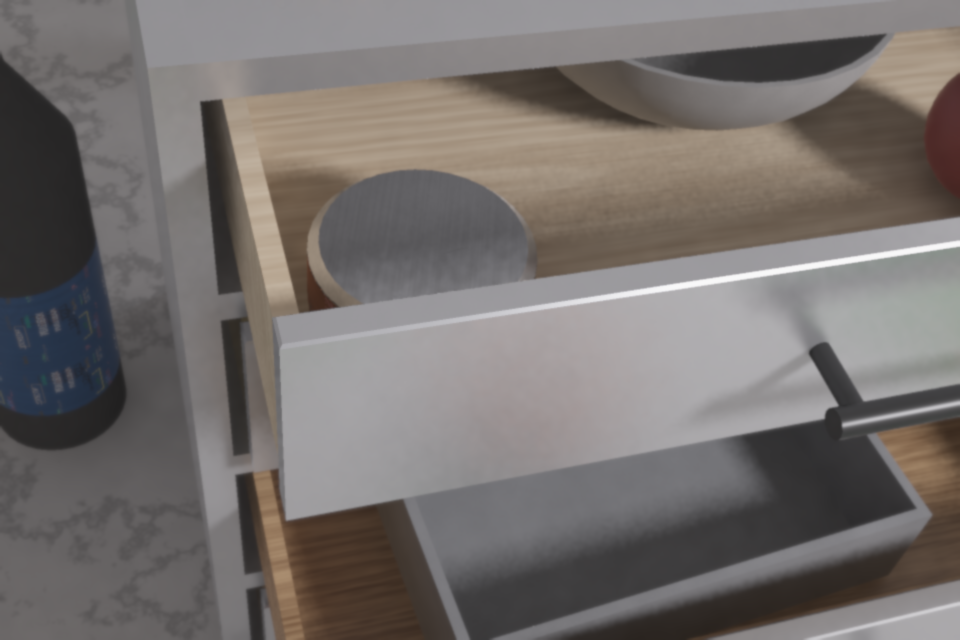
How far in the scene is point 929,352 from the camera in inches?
17.18

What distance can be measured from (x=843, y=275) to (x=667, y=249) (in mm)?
125

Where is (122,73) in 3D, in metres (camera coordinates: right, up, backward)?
(-0.319, 0.220, -1.075)

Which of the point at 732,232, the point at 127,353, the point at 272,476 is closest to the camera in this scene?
the point at 732,232

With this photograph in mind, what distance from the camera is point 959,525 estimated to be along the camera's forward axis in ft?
2.272

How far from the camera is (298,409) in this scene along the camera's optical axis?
0.356 meters

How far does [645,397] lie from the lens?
40.5 centimetres

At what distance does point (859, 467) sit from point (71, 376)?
0.481 m

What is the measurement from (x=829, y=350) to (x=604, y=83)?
159 millimetres

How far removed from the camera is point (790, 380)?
424 millimetres

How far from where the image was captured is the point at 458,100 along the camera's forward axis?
0.551 m

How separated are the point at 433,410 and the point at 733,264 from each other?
0.103m

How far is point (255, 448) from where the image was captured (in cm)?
52.6

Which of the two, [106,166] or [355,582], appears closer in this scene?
[355,582]

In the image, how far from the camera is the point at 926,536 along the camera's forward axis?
0.685 metres

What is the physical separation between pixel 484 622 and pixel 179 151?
1.047 feet

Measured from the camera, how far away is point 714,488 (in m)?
0.688

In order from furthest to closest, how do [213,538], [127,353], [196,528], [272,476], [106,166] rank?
[106,166], [127,353], [196,528], [272,476], [213,538]

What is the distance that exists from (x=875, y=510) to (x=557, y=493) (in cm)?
17.3

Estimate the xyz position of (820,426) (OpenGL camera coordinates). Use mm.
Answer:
(195, -61, -689)

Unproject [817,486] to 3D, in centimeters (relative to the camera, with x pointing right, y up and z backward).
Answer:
(19.5, -9.6, -69.7)
